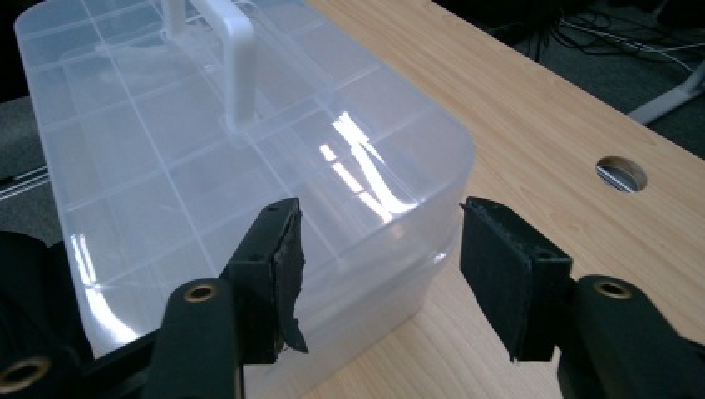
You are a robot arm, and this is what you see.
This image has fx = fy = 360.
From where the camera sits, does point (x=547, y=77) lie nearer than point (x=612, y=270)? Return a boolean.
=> false
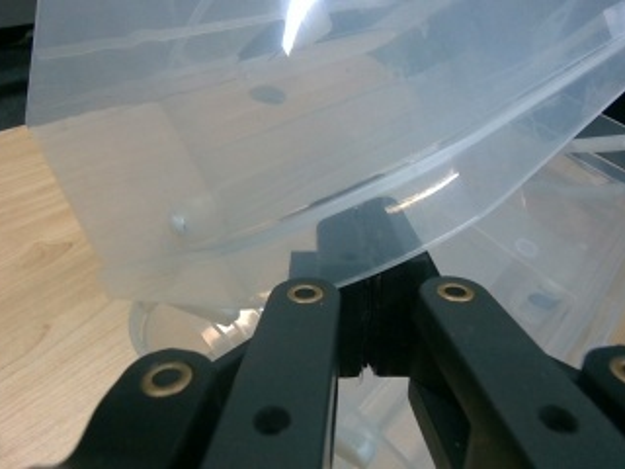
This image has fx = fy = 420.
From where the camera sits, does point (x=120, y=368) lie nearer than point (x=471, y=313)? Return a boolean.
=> false
